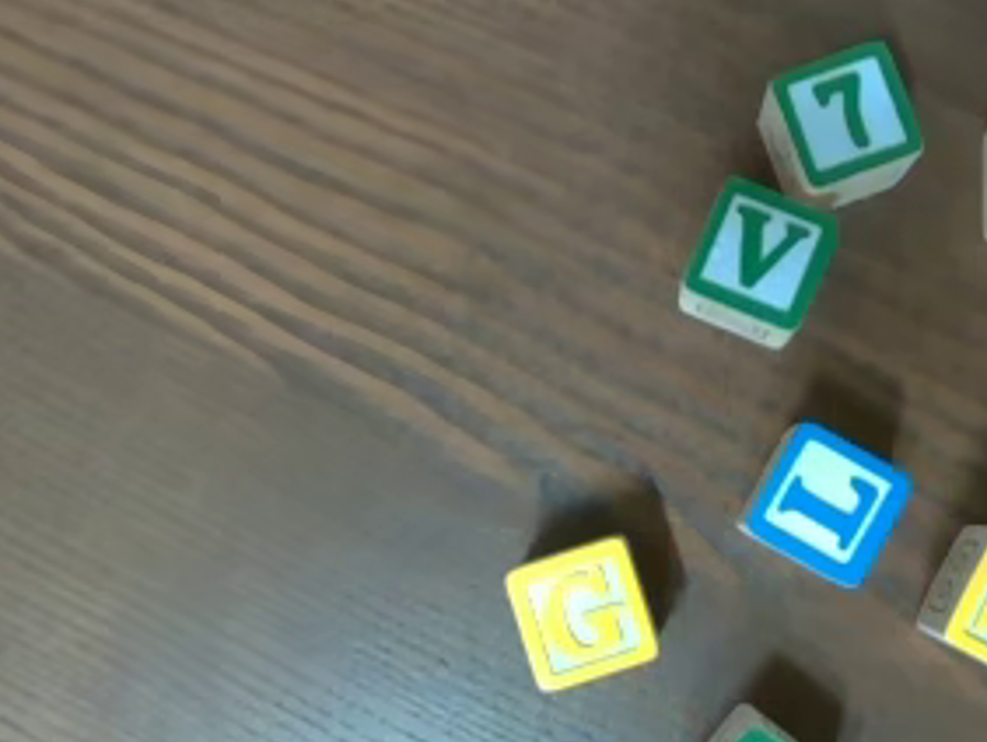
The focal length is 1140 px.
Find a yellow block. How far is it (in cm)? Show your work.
Location: (575, 589)
Edges: (564, 555), (601, 676)
Size in the image = √((601 - 564)² + (676 - 555)²) = 127 px
True size ≈ 3.0 cm
Distance = focal length · true size / size in the image = 1140 · 3.0 / 127 = 26.9 cm
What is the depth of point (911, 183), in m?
0.30
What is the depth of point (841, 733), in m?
0.29
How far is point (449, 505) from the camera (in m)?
0.30
